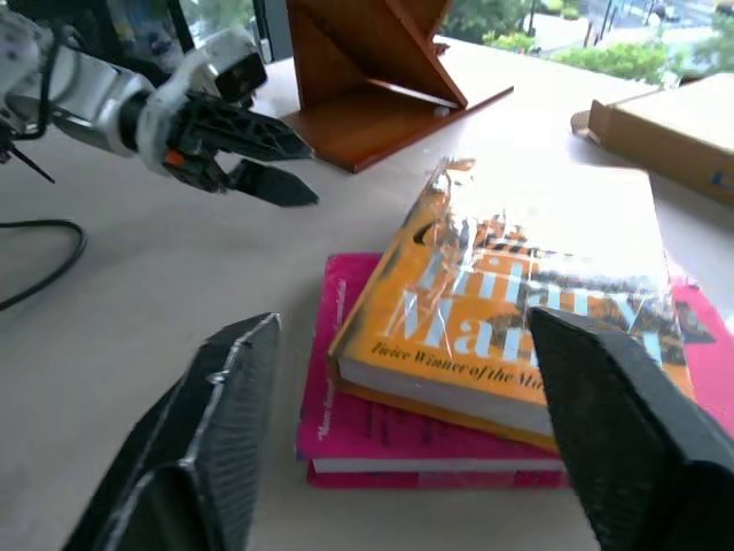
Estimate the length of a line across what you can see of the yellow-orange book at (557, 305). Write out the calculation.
Physical span ≈ 14.3 cm
Opposite edges: (361, 295), (674, 312)
Span in the image = √((674 - 361)² + (312 - 295)²) = 313 px
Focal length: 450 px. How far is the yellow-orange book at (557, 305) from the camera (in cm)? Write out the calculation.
Depth = focal length × physical span / span in the image = 450 × 14.3 / 313 = 20.6 cm
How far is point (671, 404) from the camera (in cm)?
6.3
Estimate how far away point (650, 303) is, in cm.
20.6
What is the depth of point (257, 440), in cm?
8.2
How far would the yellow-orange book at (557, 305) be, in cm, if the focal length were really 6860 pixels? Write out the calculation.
Depth = focal length × physical span / span in the image = 6860 × 14.3 / 313 = 313.4 cm
